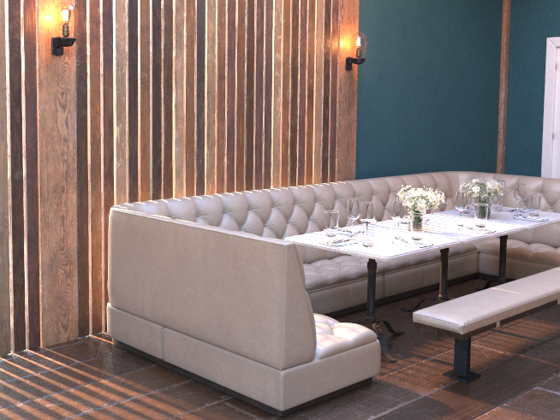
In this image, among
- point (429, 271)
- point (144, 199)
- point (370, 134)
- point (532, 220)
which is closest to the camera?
point (144, 199)

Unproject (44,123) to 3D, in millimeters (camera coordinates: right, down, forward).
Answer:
(-1423, -520, 4481)

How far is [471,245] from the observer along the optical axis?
21.8ft

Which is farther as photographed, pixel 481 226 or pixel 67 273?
pixel 481 226

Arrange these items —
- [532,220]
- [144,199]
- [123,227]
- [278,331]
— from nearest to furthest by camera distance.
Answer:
[278,331]
[123,227]
[144,199]
[532,220]

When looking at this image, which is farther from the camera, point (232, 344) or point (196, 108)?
point (196, 108)

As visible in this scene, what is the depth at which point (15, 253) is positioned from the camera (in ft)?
14.6

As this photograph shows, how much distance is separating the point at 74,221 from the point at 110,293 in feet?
1.66

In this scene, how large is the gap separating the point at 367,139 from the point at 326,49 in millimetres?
985

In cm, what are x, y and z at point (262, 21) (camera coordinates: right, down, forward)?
(-13, -143, 567)

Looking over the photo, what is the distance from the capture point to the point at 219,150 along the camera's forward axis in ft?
18.1

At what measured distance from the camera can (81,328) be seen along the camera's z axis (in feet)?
15.9

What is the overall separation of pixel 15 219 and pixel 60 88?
84 centimetres

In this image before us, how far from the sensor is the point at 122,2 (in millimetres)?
4775

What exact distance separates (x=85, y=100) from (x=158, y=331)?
152cm

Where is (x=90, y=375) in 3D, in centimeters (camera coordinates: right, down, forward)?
(-105, 92, 420)

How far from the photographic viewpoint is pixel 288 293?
362 cm

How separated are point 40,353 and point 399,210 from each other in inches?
92.4

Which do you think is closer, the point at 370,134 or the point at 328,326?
the point at 328,326

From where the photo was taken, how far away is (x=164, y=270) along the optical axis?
13.9 ft

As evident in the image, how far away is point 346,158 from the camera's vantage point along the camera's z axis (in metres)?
6.53

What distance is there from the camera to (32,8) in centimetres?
435

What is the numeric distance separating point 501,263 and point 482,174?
154 centimetres
